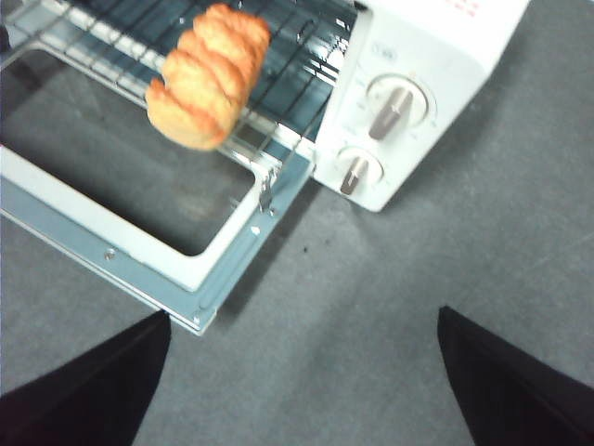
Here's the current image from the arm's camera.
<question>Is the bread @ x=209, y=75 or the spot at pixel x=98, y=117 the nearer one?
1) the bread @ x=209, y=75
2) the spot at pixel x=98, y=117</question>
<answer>1</answer>
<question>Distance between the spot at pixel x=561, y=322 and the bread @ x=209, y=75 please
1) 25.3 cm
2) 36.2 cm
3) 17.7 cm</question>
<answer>2</answer>
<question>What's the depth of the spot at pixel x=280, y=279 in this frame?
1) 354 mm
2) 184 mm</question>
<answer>1</answer>
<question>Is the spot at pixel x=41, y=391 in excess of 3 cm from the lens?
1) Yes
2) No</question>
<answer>1</answer>
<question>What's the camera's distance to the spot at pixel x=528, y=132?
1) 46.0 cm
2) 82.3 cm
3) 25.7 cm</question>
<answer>1</answer>
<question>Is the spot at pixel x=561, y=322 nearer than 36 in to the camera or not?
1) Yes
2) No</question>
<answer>1</answer>
